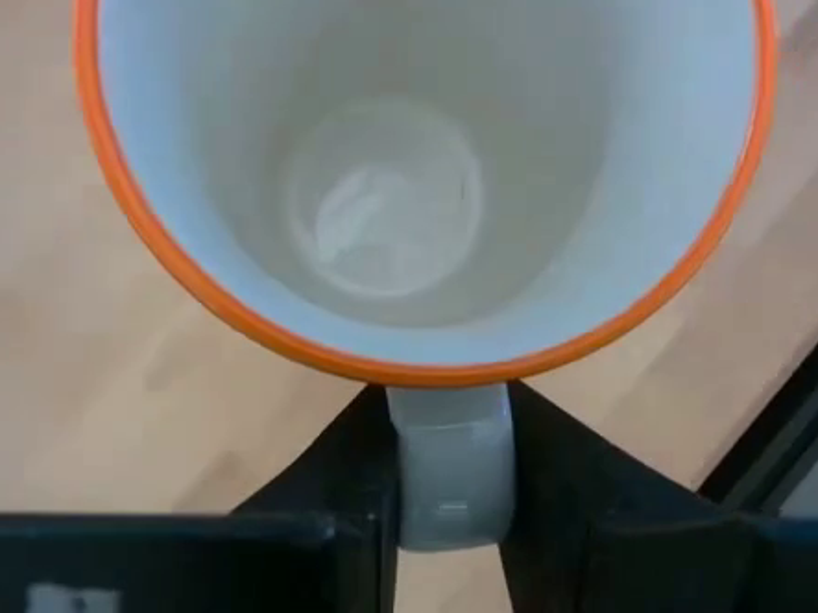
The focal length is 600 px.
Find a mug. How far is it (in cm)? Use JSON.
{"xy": [429, 135], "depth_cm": 13.1}
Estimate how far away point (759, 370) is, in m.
0.236
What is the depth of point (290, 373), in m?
0.213
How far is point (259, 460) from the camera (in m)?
0.211
